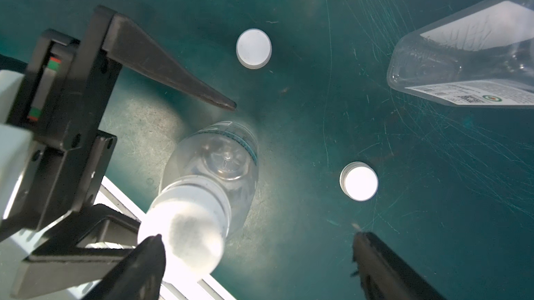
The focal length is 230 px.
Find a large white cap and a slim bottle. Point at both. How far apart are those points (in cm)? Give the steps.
Large white cap: at (187, 216), depth: about 10.3 cm
Slim bottle: at (502, 54), depth: about 14.8 cm
Offset across the image: about 20.4 cm
Depth offset = 14.8 - 10.3 = 4.5 cm
Total distance = sqrt(offset across the image^2 + depth offset^2) = sqrt(20.4^2 + 4.5^2) = 20.9 cm
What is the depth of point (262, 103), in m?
0.271
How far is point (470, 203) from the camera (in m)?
0.279
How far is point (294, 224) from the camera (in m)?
0.279
